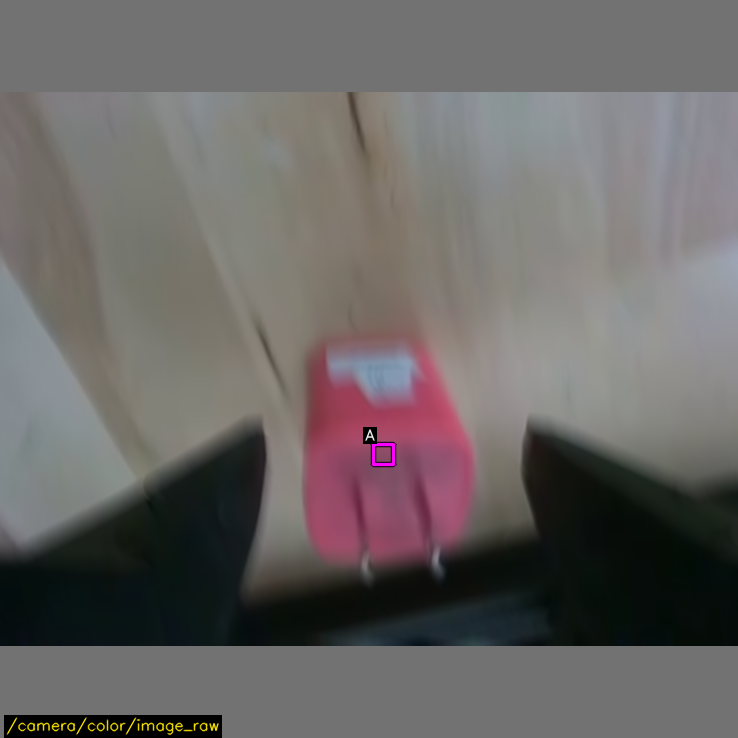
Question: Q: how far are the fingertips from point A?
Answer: The fingertips are 1.5 cm from point A.

